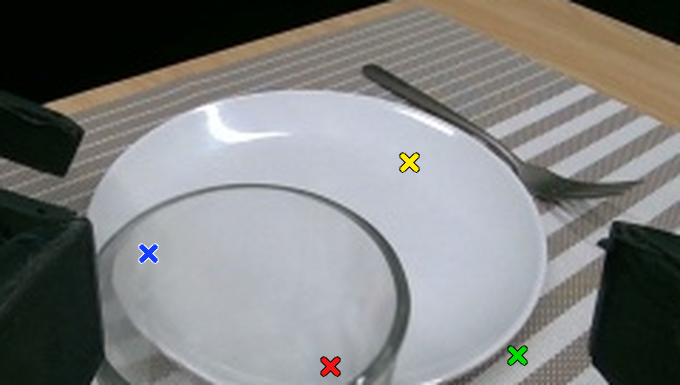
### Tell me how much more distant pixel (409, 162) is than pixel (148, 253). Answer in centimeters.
19.2

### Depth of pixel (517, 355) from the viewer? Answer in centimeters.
24.4

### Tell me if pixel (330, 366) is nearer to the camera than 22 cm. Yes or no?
Yes

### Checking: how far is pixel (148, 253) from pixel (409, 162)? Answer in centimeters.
20.9

